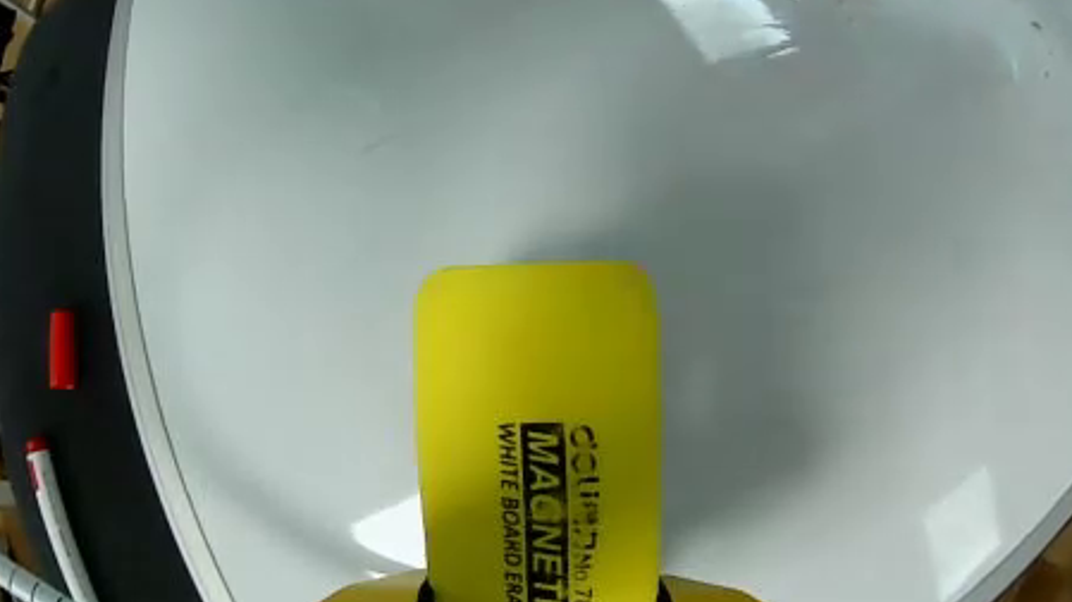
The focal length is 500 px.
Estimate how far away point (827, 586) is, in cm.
14.6
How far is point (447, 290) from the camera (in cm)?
9.2
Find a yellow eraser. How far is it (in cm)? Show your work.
Pixel: (536, 352)
Endpoints: (423, 504), (660, 504)
Size in the image = 660 - 423 = 237 px
Actual size ≈ 4.3 cm
Depth = focal length · actual size / size in the image = 500 · 4.3 / 237 = 9.1 cm
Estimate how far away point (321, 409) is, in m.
0.155
